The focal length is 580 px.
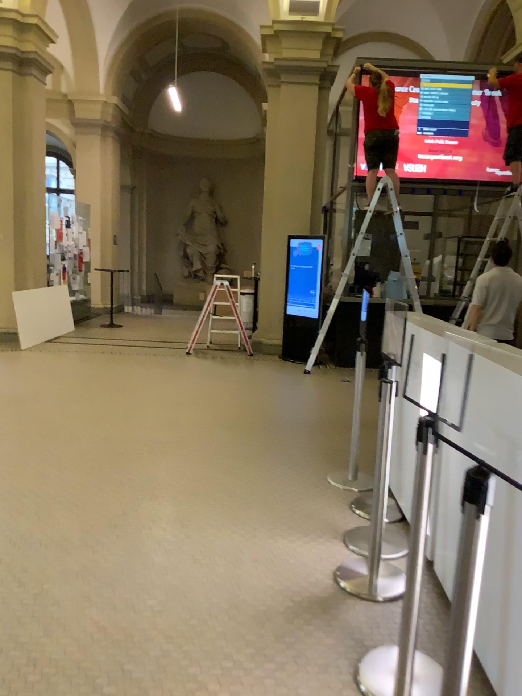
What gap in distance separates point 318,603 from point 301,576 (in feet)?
0.71

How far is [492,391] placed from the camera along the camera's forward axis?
1.99m

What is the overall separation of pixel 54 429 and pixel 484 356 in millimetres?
3734

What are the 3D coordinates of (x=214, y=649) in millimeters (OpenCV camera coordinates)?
(-180, 1157, 2199)

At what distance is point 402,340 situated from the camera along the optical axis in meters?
3.16

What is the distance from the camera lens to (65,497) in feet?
11.3

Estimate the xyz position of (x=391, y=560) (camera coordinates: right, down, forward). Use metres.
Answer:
(0.66, 1.09, 2.93)

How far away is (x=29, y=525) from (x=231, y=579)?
1193 mm

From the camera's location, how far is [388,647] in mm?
2139

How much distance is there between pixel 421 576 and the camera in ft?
8.67

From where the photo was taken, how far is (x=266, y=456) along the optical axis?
4305 mm

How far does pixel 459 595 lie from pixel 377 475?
2.07m

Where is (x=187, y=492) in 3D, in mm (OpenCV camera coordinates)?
(-465, 911, 3600)

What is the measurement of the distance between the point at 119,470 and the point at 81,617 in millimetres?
1583

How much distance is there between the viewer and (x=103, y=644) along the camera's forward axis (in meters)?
2.20

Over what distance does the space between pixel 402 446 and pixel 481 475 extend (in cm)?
207

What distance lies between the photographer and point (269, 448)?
448 cm

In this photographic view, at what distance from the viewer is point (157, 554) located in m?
2.85
